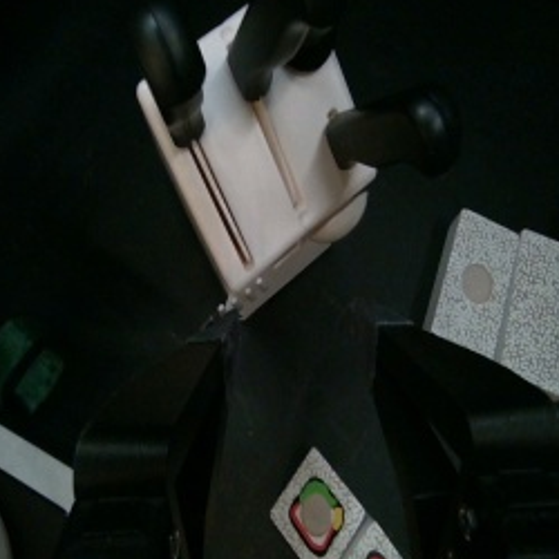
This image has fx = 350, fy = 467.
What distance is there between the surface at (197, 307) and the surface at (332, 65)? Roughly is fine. Roughly 149 millimetres.
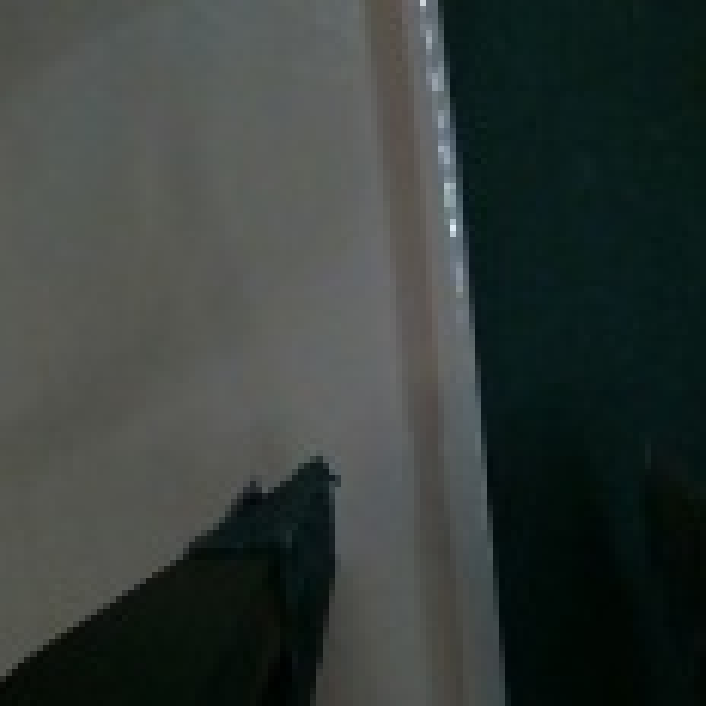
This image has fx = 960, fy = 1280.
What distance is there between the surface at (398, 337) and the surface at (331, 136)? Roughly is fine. Roughly 29 millimetres.
